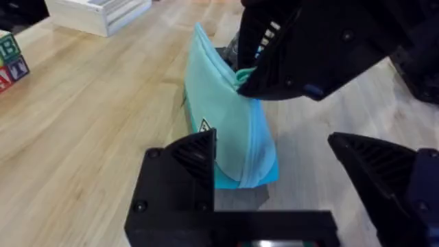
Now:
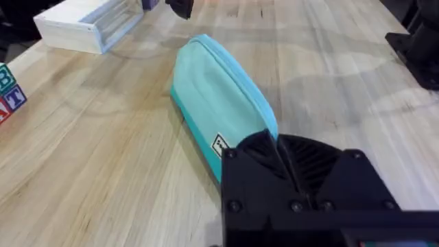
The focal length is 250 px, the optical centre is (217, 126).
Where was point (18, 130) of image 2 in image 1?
[19, 99]
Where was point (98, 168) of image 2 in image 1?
[94, 142]
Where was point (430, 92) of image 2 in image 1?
[421, 103]
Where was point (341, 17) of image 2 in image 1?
hidden
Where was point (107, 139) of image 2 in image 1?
[105, 117]
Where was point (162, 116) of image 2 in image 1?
[162, 101]
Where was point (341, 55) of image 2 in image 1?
hidden
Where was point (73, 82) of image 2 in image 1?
[76, 60]
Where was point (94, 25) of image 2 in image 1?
[102, 7]
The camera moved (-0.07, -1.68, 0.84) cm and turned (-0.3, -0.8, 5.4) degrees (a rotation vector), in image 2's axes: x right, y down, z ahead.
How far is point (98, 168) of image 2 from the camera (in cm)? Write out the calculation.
Same point in image 1: (94, 142)
Lens distortion: small
Without the rotation = (94, 142) rotated by (0.3, 0.8, -5.4) degrees = (100, 152)
Disparity in y = 152 - 168 = -16 px
Pixels from centre = 152 - 126 = 26 px
Depth = (focal length * move down - pixels from centre * move ahead) / disparity = (250 * (-1.68) - 26 * 0.84) / (-16) = (-420 - 21.84) / (-16) = -441.84 / (-16) = 27.6 cm
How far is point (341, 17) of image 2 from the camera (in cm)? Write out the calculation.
Same point in image 1: hidden, so can't triangulate
Estimated depth ~ 71.4 cm
